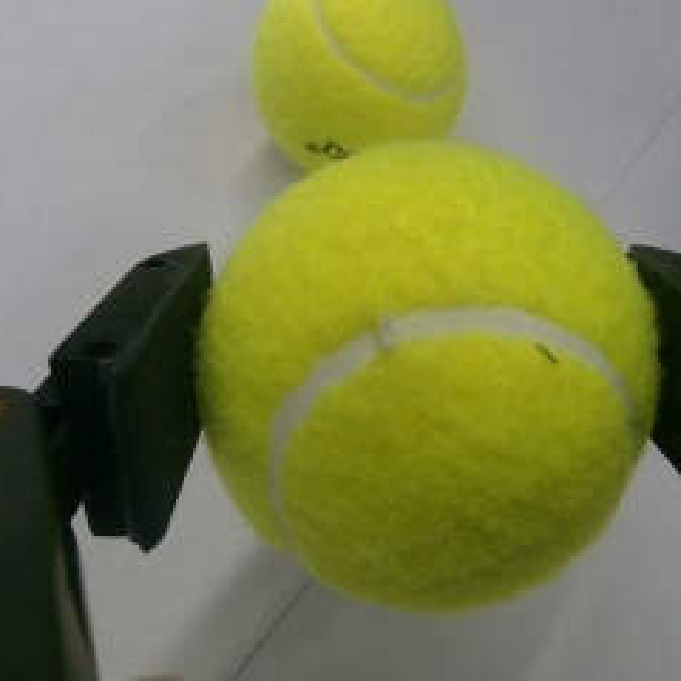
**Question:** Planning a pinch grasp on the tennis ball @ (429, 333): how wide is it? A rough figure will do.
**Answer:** 0.06 metres

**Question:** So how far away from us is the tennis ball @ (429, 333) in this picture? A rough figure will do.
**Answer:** 0.07 metres

